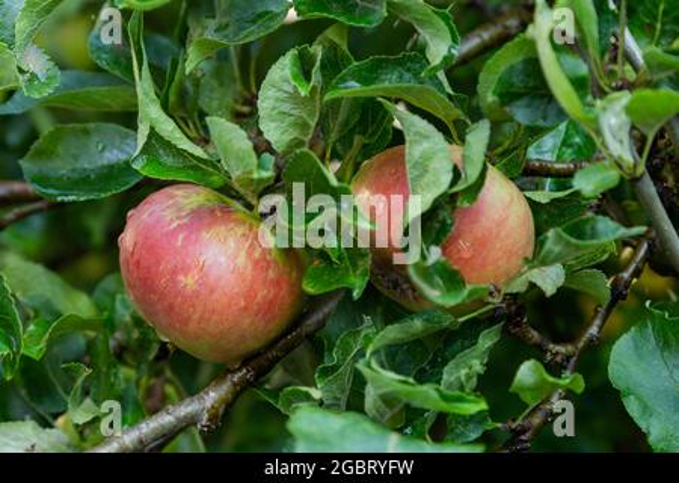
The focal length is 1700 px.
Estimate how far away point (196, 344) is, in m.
0.741
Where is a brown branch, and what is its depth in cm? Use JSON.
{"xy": [218, 390], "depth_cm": 77.5}
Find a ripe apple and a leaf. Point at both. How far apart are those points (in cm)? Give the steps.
Ripe apple: at (470, 239), depth: about 70.0 cm
Leaf: at (355, 435), depth: about 64.3 cm
Gap across the image: about 8.8 cm
Depth gap = 70.0 - 64.3 = 5.7 cm
Total distance = sqrt(gap across the image^2 + depth gap^2) = sqrt(8.8^2 + 5.7^2) = 10.5 cm
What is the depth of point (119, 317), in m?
0.902
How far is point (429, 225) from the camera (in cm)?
68.9
